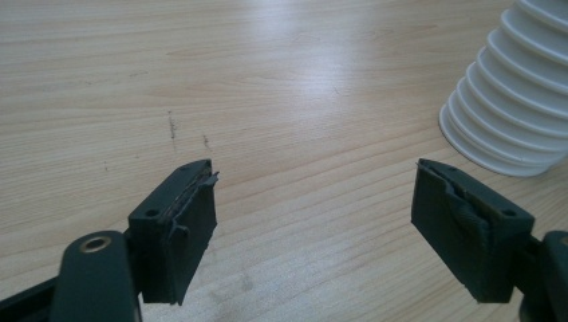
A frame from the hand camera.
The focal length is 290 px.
**Which sits closer to the camera, the point at (295, 201) or the point at (315, 43), in this frame? Use a full sentence.**
The nearer to the camera, of the point at (295, 201) and the point at (315, 43), is the point at (295, 201).

**Which sits closer to the camera, the lowest cups at (512, 101) or the point at (176, 219), in this frame? Use a full sentence.**
The nearer to the camera, of the lowest cups at (512, 101) and the point at (176, 219), is the point at (176, 219).

**Which sits closer to the camera, the point at (524, 46) or the point at (394, 129), in this frame? Use a full sentence.**
The nearer to the camera, of the point at (524, 46) and the point at (394, 129), is the point at (524, 46).

**Depth estimate for the point at (441, 101), please. Report lengths in inches. Use a full sentence.**
The estimated depth of the point at (441, 101) from the camera is 10.4 inches.

**depth of the point at (363, 117)
Report lengths in inches. Use a full sentence.**
The z-distance from the camera to the point at (363, 117) is 9.3 inches.

